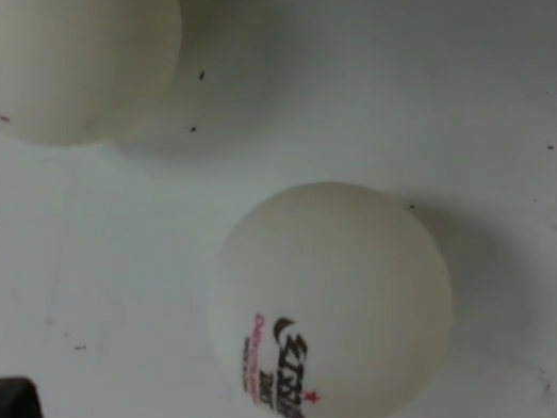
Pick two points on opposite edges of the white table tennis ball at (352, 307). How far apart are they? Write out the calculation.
Real size ≈ 3.8 cm
Edges: (209, 307), (452, 307)
Size in the image = 452 - 209 = 243 px
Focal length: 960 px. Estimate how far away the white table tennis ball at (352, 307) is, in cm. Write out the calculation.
Distance from the camera = focal length * real size / size in the image = 960 * 3.8 / 243 = 15.0 cm
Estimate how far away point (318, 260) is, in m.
0.143
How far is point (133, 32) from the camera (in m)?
0.150
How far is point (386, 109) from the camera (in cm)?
17.8
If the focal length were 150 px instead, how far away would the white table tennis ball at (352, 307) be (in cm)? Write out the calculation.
Distance from the camera = focal length * real size / size in the image = 150 * 3.8 / 243 = 2.3 cm
